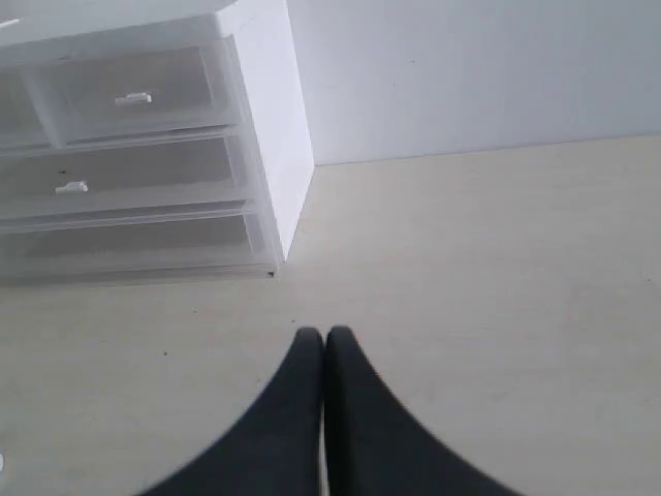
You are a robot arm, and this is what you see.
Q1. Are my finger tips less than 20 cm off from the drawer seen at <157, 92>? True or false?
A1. false

